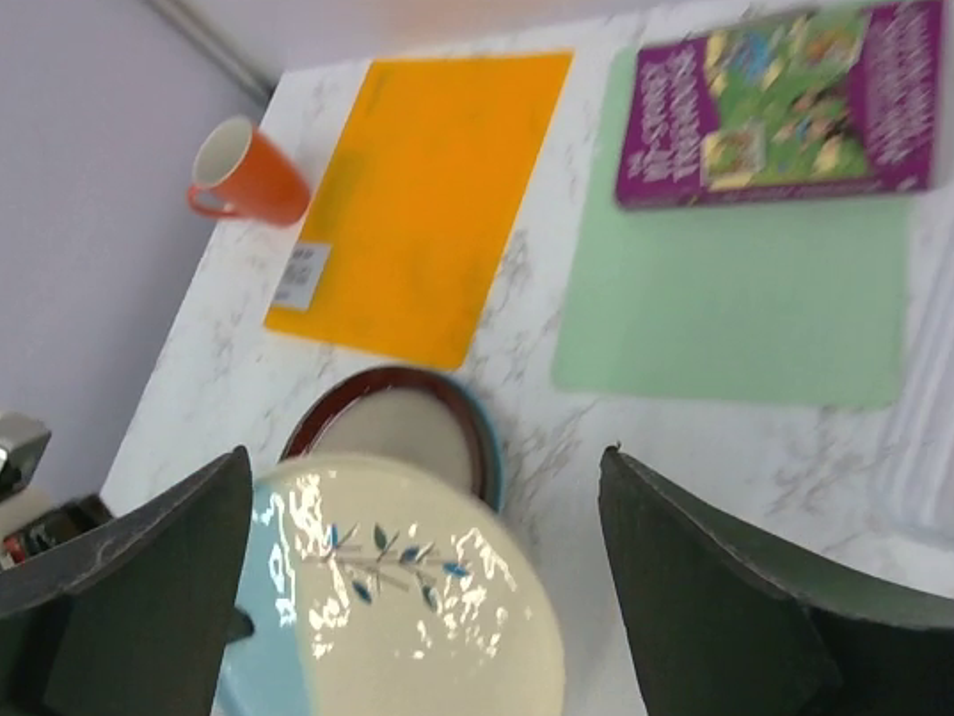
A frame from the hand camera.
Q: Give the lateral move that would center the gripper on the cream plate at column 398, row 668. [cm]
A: 1.6 cm to the left.
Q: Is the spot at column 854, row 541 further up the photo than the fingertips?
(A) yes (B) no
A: (B) no
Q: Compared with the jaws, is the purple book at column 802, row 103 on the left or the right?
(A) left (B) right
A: (B) right
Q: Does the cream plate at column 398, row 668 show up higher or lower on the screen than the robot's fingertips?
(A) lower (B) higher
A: (A) lower
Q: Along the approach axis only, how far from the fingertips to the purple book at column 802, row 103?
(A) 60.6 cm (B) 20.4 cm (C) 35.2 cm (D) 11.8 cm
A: (C) 35.2 cm
